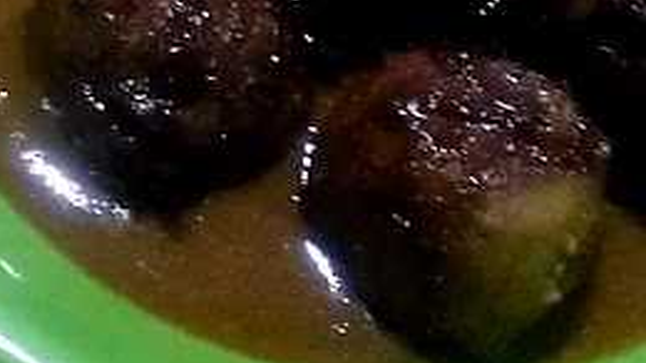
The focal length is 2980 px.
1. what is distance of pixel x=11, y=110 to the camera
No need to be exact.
16 inches
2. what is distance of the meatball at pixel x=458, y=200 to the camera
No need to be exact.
15 inches
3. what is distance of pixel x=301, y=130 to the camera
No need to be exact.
16 inches
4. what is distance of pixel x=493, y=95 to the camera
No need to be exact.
15 inches
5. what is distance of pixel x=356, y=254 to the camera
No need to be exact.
16 inches
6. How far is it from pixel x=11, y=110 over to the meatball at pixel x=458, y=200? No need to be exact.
3 inches
